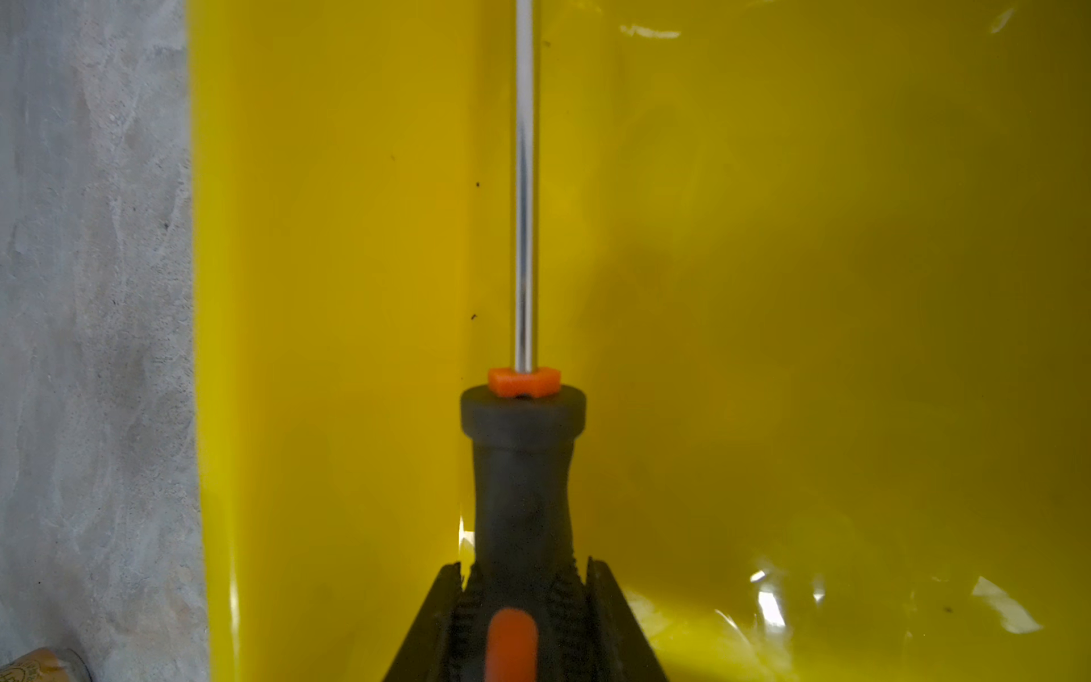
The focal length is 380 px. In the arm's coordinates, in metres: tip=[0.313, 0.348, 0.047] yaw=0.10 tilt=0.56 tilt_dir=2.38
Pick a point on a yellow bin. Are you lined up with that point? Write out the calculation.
Yellow bin: at (816, 174)
Where the gripper would land: (567, 522)
Gap right in the picture ≈ 0.059 m
Gap up in the picture ≈ 0.089 m
Picture right, in the arm's axes = (cos(yaw), sin(yaw)) = (cos(0.10), sin(0.10)) = (0.995, 0.100)
Picture up, in the arm's axes = (-sin(yaw), cos(yaw)) = (-0.100, 0.995)
Move = gap right · picture right + gap up · picture up = 0.059 · (0.995, 0.100) + 0.089 · (-0.100, 0.995) = (0.050, 0.094) m
Target = tip + move = (0.313, 0.348) + (0.050, 0.094) = (0.363, 0.442) m
Length of the move = √(0.050² + 0.094²) = 0.106 m
Lined up (within 0.02 m)? 0.106 ≥ 0.02, so no
